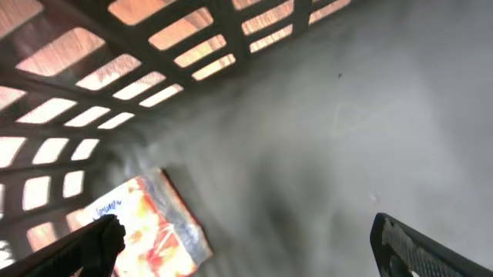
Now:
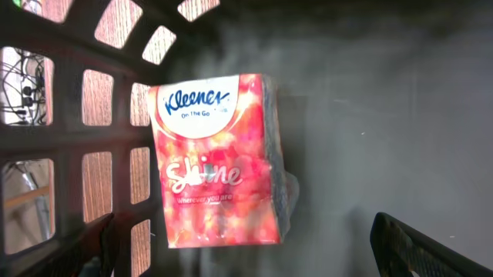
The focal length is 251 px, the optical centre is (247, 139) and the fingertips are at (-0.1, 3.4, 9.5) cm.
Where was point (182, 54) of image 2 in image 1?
[95, 176]
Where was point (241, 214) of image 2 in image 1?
[165, 265]
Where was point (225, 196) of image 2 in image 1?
[151, 257]
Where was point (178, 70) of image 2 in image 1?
[97, 186]
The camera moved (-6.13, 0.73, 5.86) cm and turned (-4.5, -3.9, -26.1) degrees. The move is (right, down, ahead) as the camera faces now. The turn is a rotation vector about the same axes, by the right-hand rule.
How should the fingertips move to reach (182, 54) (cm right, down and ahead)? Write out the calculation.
Same point in image 1: (95, 176)
Lens distortion: small
With the camera's turn undone = (95, 176) rotated by (4.5, 3.9, 26.1) degrees = (120, 92)
Parallax in x = 120 - 182 = -62 px
Pixels from centre = 120 - 247 = -127 px
Depth = (focal length · move right - pixels from centre · move ahead) / parallax = (251 · (-6.13) - (-127) · 5.86) / (-62) = (-1538.63 - (-744.22)) / (-62) = -794.41 / (-62) = 12.8 cm
Right of the camera = (x - centre x) · depth / focal length = (182 - 247) · 12.8 / 251 = -3.3 cm
Down from the camera = (y - centre y) · depth / focal length = (54 - 139) · 12.8 / 251 = -4.3 cm
From the fingertips = (right, down, depth) - fingertips = (-3.3, -4.3, 12.8) - (-0.1, 3.4, 9.5) = (-3.2, -7.7, 3.3) cm
If I closed now, would that point be between the fingertips? no
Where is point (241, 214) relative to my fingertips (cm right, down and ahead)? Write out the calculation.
Same point in image 1: (165, 265)
Lens distortion: small
With the camera's turn undone = (165, 265) rotated by (4.5, 3.9, 26.1) degrees = (145, 197)
Parallax in x = 145 - 241 = -96 px
Pixels from centre = 145 - 247 = -102 px
Depth = (focal length · move right - pixels from centre · move ahead) / parallax = (251 · (-6.13) - (-102) · 5.86) / (-96) = (-1538.63 - (-597.72)) / (-96) = -940.91 / (-96) = 9.8 cm
Right of the camera = (x - centre x) · depth / focal length = (241 - 247) · 9.8 / 251 = -0.2 cm
Down from the camera = (y - centre y) · depth / focal length = (214 - 139) · 9.8 / 251 = 2.9 cm
From the fingertips = (right, down, depth) - fingertips = (-0.2, 2.9, 9.8) - (-0.1, 3.4, 9.5) = (-0.1, -0.5, 0.3) cm
If I closed now, would that point be between the fingertips? yes
